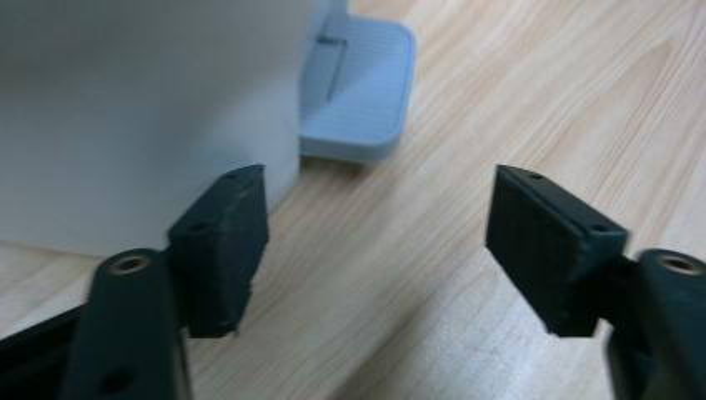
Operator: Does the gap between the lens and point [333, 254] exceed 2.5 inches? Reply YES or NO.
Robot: YES
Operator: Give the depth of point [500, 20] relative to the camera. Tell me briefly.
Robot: I'd say 8.4 inches.
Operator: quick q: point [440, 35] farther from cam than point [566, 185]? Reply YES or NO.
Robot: YES
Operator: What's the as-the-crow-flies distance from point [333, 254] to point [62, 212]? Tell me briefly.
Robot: The distance is about 3.2 inches.
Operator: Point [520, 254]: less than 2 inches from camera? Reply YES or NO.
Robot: NO
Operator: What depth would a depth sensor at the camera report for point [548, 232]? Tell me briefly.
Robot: It's roughly 3.1 inches from the lens.
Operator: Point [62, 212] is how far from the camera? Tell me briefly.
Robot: The depth is 3.9 inches.
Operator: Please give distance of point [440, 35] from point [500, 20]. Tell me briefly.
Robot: Straight line: 1.7 inches.
